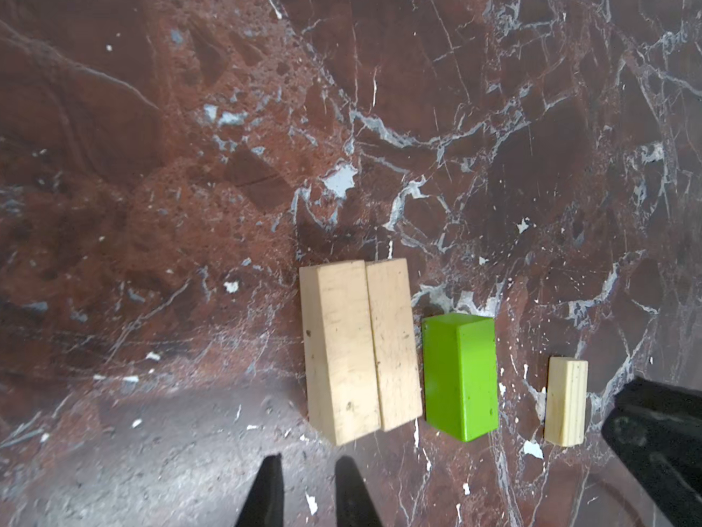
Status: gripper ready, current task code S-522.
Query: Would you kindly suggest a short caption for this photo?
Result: Wooden blocks and a green block on a stone surface
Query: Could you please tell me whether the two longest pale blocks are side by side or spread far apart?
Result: They are placed side by side, right next to each other.
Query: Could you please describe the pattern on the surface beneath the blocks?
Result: It is a reddish-brown, marble-like surface with pale veins and white flecks.
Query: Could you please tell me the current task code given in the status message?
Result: S-522
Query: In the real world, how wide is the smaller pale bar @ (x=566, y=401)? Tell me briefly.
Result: I'd say 30 mm.
